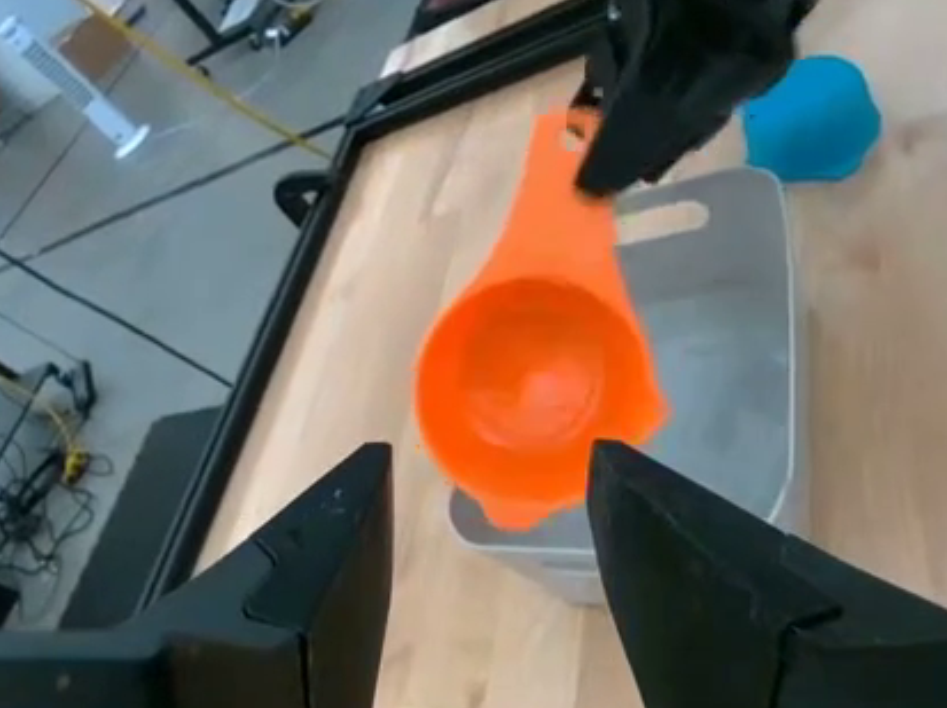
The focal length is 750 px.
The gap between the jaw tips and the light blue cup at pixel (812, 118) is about 38.0cm.
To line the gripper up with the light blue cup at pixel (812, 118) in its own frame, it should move 19.8cm right and 3.8cm up.
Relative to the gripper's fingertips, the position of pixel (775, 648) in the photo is lower.
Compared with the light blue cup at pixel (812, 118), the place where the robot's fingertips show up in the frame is lower.
